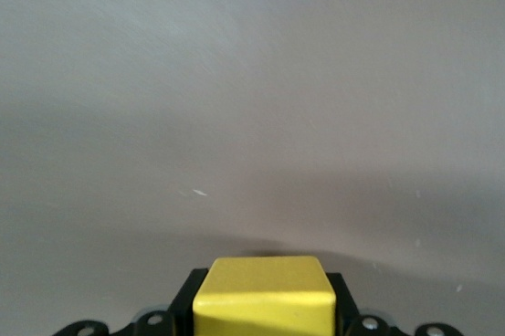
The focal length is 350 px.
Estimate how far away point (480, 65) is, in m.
0.172
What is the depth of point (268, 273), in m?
0.145
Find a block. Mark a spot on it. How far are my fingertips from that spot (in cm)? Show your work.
Where the fingertips would meet: pixel (270, 290), depth ≈ 16.4 cm
Block: pixel (262, 311), depth ≈ 12.4 cm
Forward = object depth - fingertip depth = 12.4 - 16.4 = -4.0 cm
Right of the fingertips ≈ 0.0 cm
Down from the fingertips ≈ -0.7 cm
Straight-line distance = sqrt(forward^2 + right^2 + down^2) = sqrt((-4.0)^2 + 0.0^2 + (-0.7)^2) = 4.1 cm
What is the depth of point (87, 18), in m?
0.177
